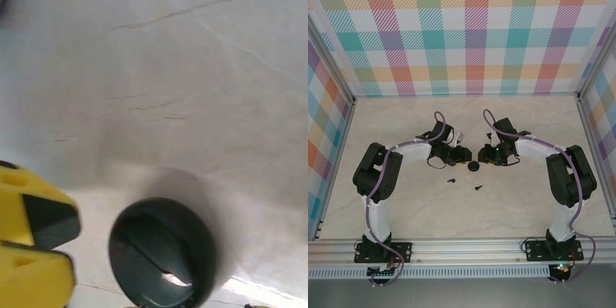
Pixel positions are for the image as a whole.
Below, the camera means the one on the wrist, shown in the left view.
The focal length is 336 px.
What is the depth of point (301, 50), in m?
0.100
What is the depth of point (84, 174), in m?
0.166
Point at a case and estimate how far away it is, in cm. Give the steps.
Location: (163, 256)
Edges: (120, 214), (205, 299)
Apparent size = sqrt((205 - 120)**2 + (299 - 214)**2) = 120 px
Physical size ~ 4.6 cm
Distance = focal length * physical size / apparent size = 336 * 4.6 / 120 = 12.9 cm
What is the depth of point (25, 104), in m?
0.178
